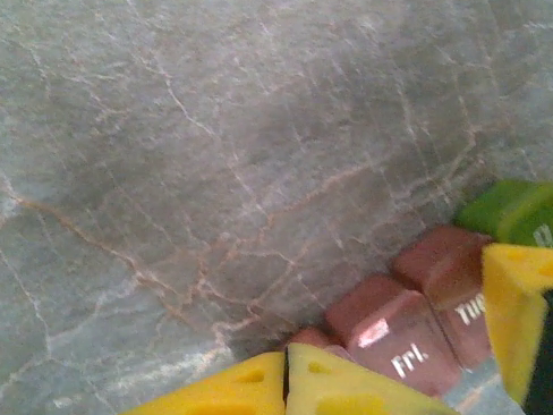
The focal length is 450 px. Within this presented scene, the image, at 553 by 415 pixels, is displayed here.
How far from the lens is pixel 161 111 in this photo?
11.8cm

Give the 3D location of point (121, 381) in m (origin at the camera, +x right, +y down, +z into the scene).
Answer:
(-0.044, 0.050, 0.129)

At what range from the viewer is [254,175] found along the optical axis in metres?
0.129

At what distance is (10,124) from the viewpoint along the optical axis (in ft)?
0.352

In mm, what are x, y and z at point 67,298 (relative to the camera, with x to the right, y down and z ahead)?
(-56, 24, 119)

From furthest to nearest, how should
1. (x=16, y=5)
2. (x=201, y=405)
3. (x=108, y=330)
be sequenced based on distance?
(x=108, y=330) > (x=16, y=5) > (x=201, y=405)

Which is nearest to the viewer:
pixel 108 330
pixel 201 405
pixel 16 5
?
pixel 201 405

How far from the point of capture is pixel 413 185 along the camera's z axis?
0.147 meters

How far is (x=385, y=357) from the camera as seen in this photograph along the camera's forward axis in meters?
0.128

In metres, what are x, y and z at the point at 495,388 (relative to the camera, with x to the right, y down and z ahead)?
(0.089, 0.073, 0.178)

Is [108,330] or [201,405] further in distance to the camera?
[108,330]

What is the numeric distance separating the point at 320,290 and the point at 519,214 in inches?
2.58

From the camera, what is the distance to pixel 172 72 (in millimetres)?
117

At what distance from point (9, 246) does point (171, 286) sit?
42mm

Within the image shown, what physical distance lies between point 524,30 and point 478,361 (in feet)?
0.367

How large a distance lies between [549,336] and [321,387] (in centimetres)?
5.7

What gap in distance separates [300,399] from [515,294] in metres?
0.065

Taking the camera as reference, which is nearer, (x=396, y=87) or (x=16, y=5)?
(x=16, y=5)

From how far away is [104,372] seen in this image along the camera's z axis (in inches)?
4.98

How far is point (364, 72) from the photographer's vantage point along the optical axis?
0.439 feet

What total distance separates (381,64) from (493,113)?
0.048 m

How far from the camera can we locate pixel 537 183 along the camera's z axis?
5.50 inches

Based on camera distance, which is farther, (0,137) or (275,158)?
(275,158)
